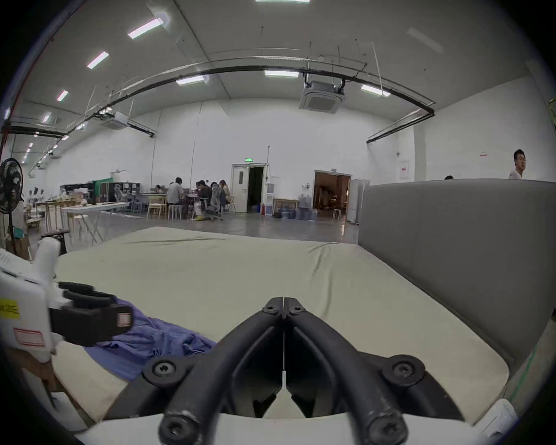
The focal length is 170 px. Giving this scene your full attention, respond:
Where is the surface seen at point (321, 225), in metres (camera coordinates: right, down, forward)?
(1.460, 0.107, 5.721)

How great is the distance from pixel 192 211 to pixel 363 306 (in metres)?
5.44

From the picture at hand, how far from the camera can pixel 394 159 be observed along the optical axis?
685.5 cm

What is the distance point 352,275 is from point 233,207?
704.3cm

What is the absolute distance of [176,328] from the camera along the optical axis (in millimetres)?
353

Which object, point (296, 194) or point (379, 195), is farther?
point (296, 194)

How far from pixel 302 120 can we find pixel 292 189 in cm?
318.0

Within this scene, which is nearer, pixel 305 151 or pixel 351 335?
pixel 351 335

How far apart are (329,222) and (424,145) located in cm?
587.4

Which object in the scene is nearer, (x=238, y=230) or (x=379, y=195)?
(x=379, y=195)

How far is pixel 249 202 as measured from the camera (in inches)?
307.28

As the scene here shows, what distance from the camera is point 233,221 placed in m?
5.20

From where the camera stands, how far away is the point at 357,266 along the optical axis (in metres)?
0.90

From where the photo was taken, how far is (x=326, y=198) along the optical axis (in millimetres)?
8150

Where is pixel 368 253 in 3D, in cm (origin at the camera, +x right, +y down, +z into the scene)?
(65.9, 22.6, 113.9)

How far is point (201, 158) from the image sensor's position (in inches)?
277.19

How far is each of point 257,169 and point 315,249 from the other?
22.336 feet

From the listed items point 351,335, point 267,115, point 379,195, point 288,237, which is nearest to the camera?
point 351,335

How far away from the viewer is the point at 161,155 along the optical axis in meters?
7.00

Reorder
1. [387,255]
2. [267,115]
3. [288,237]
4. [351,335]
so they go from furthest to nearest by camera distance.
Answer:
1. [267,115]
2. [288,237]
3. [387,255]
4. [351,335]

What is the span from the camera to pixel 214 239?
49.73 inches

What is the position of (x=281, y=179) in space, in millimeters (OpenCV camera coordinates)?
(136, -1837, 7174)

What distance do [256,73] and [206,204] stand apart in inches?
201.38
